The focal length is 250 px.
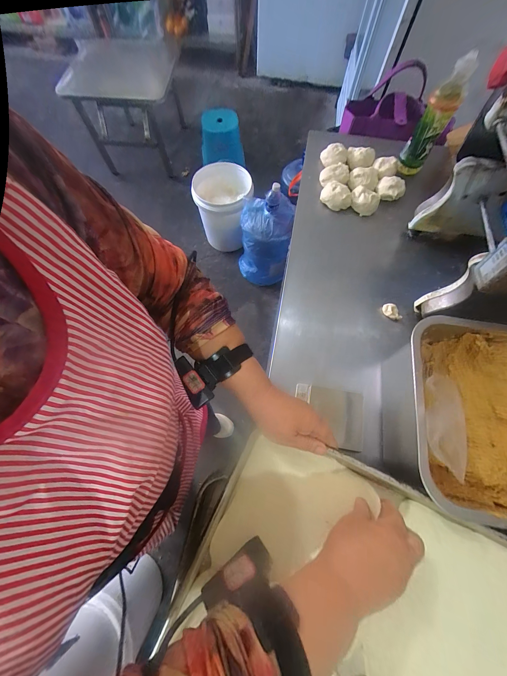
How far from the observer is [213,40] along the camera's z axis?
1.799 metres

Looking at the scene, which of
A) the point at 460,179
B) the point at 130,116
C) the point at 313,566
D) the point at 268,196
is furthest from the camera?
the point at 130,116

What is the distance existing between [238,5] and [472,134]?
182.4 centimetres

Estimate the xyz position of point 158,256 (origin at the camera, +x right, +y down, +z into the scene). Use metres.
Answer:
(-0.106, -0.091, 0.284)

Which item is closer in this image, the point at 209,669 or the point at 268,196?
the point at 209,669

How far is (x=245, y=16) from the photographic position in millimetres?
1437

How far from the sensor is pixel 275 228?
117.8 centimetres

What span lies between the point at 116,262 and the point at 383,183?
0.712 meters

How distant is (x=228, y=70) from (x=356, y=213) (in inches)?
77.62

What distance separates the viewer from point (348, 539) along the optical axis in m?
0.256

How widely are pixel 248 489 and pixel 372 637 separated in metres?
0.202

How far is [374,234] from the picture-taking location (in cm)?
62.7

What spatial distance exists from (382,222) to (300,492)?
0.662 meters

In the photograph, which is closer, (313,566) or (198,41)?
(313,566)

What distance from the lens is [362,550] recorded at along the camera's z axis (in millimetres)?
244

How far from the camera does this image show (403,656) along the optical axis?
279 mm

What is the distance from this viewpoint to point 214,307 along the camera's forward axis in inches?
12.79

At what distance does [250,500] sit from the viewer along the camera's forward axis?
33.7 centimetres

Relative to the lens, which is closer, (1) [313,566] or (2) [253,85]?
(1) [313,566]

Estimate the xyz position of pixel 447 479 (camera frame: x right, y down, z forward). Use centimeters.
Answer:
(27.7, 20.3, 36.3)

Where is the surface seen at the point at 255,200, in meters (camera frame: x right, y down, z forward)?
(0.009, -0.621, 1.145)

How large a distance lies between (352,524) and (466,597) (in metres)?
0.170

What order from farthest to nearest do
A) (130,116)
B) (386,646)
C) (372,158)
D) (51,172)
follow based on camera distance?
(130,116)
(372,158)
(386,646)
(51,172)
